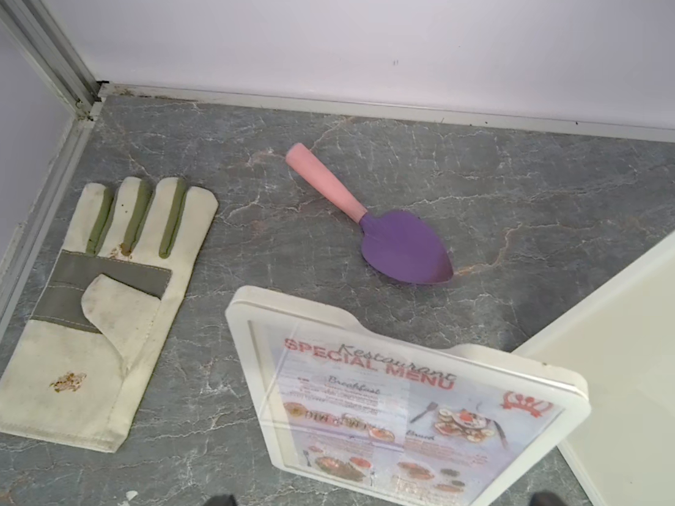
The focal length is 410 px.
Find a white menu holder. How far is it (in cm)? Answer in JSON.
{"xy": [395, 420], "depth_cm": 23.1}
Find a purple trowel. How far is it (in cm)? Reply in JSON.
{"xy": [403, 249], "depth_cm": 42.8}
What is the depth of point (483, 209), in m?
0.46
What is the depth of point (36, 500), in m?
0.34
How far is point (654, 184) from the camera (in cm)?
47.6
